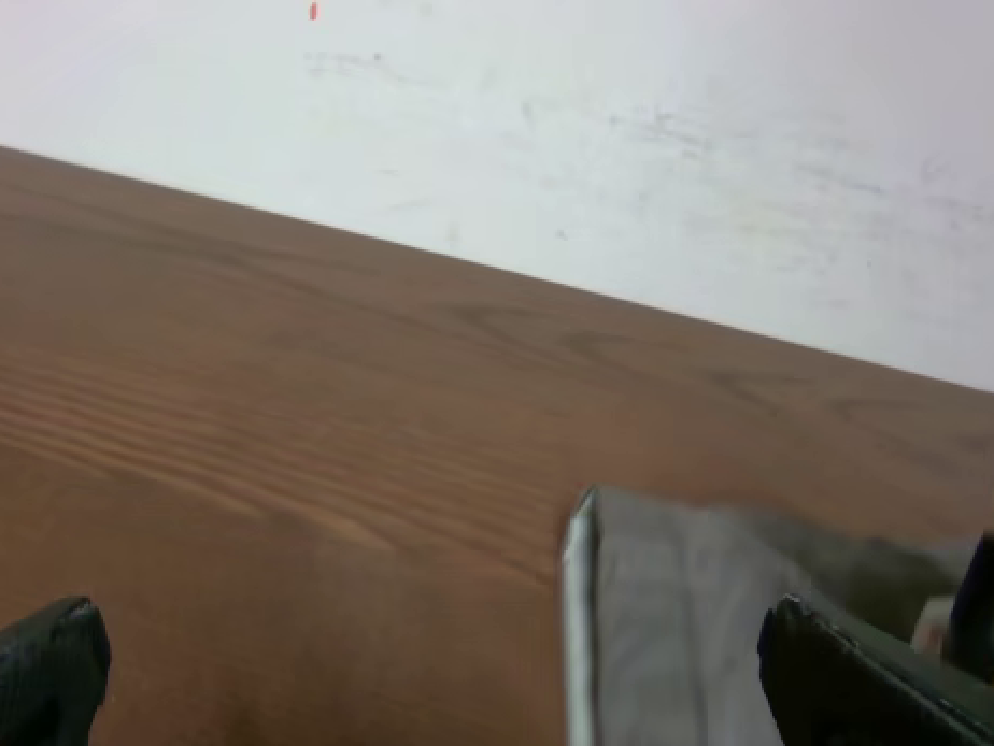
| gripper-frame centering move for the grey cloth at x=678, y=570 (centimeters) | 11.9 right, then 15.9 down |
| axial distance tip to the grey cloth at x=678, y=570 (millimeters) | 198 |
